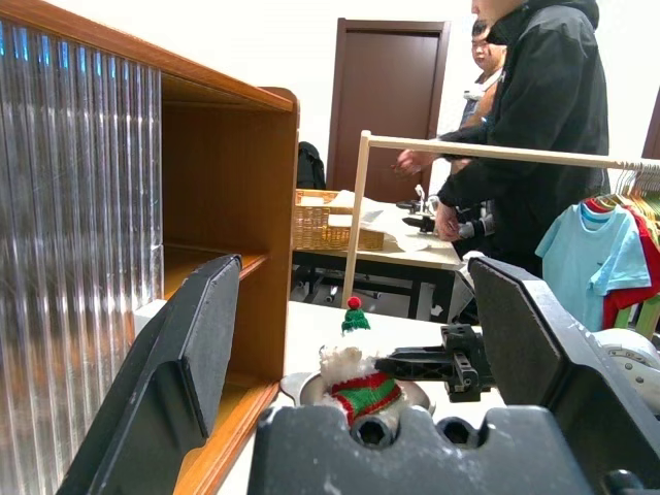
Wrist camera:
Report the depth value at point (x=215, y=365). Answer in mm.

Close to 85 mm.

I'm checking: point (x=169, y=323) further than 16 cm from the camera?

No.

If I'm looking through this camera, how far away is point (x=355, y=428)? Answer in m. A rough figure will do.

It's about 0.06 m away.

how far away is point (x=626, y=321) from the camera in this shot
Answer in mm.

About 780 mm from the camera.

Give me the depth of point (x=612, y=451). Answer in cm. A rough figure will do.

Roughly 6 cm.

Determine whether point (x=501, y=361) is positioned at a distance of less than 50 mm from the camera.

No.

